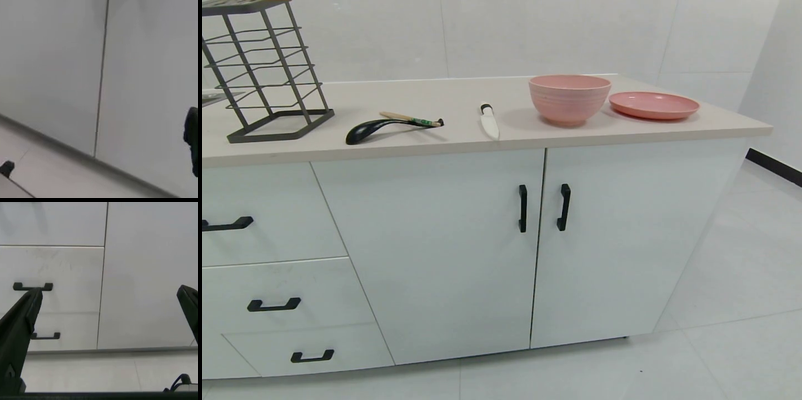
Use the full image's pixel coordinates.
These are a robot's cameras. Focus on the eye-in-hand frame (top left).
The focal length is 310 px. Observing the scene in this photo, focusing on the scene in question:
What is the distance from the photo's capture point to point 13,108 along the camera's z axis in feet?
2.921

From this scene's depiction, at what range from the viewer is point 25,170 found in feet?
2.851

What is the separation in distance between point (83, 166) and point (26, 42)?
0.382m

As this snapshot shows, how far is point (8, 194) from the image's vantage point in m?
0.610

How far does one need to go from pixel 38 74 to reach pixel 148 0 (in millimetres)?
334

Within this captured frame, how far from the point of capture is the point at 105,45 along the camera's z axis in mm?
575

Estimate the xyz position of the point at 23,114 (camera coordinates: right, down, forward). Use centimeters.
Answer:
(-22.1, 4.4, 88.5)

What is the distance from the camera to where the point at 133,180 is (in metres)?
0.840

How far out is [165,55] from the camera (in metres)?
0.532

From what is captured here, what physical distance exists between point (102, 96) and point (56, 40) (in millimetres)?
151

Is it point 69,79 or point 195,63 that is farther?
point 69,79

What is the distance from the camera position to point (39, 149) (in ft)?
2.944

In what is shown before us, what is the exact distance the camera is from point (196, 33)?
1.587 feet

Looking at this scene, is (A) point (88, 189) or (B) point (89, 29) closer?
(B) point (89, 29)

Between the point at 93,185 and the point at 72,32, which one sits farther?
the point at 93,185

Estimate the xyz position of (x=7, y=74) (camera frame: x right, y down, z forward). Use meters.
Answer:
(-0.240, -0.063, 0.794)

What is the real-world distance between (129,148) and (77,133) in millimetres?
144

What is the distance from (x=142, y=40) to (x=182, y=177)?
1.184ft

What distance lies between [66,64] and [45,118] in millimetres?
239

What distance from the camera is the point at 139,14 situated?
50.5 cm

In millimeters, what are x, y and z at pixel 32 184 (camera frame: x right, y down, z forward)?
(-187, 240, 849)
